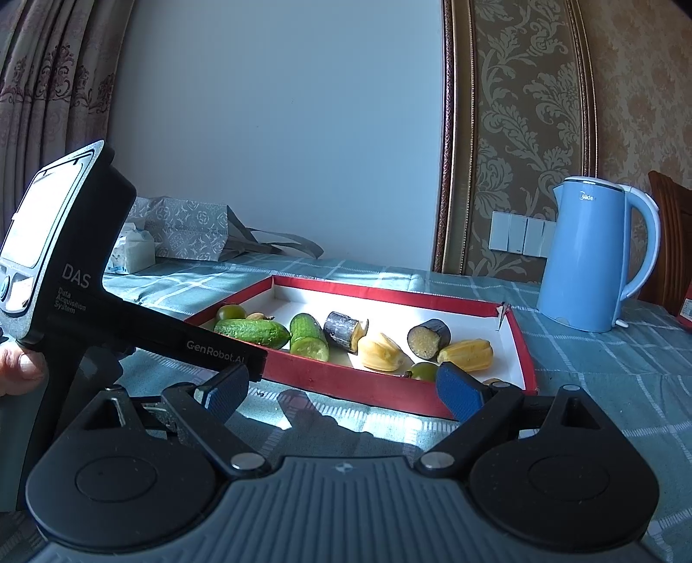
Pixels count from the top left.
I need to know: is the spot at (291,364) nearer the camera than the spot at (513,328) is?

Yes

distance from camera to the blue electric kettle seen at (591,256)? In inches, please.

Depth: 15.0 inches.

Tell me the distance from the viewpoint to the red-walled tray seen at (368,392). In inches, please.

I'd estimate 9.1 inches.

